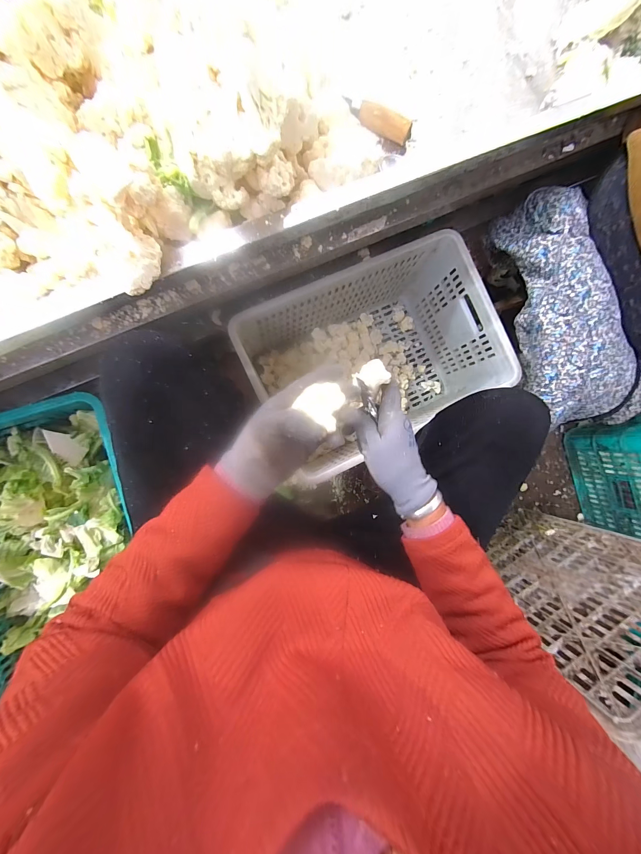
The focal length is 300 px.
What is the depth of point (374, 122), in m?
0.474
